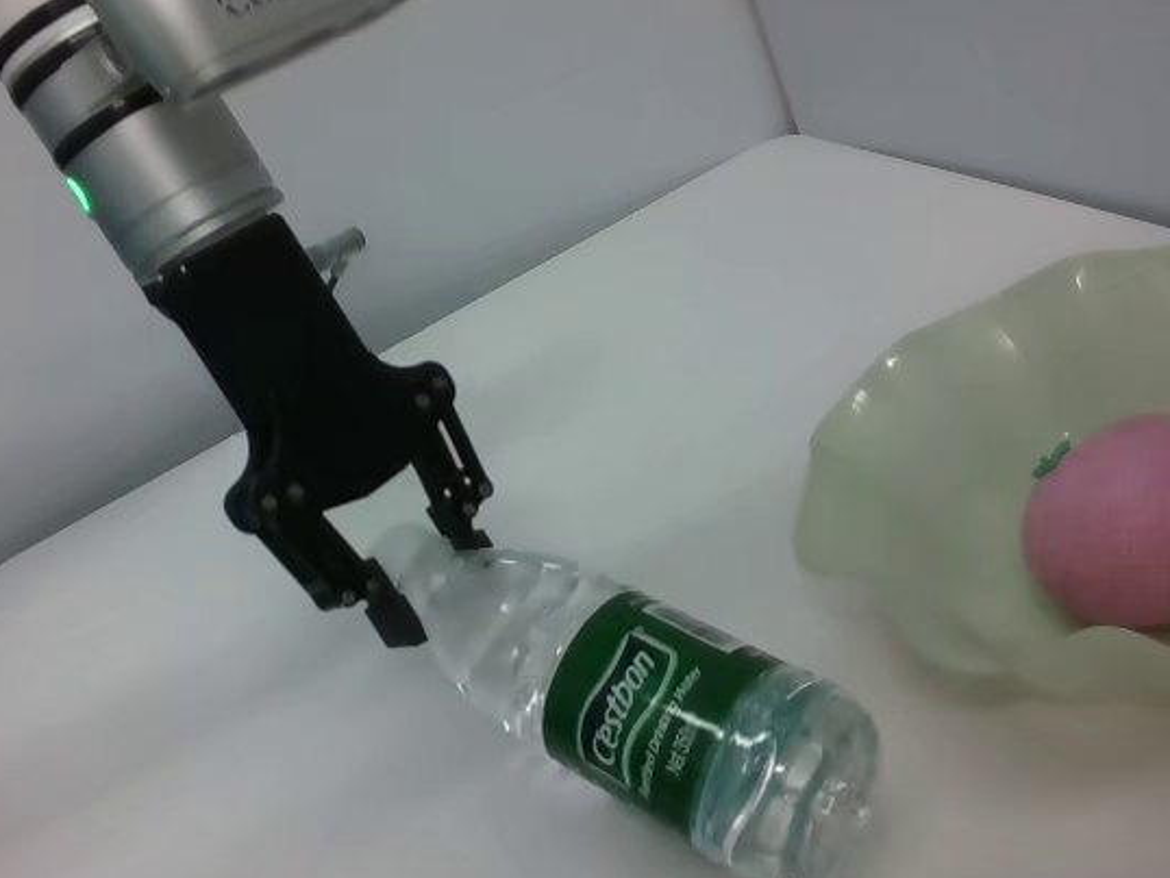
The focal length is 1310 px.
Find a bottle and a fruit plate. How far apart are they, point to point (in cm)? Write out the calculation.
Bottle: at (747, 753), depth ≈ 36.5 cm
Fruit plate: at (931, 448), depth ≈ 47.9 cm
Difference across the image ≈ 12.2 cm
Depth difference = 47.9 − 36.5 = 11.4 cm
Straight-line distance = √(difference across the image² + depth difference²) = √(12.2² + 11.4²) = 16.7 cm
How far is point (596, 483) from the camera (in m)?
0.61
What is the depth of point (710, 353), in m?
0.67
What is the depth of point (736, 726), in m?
0.37
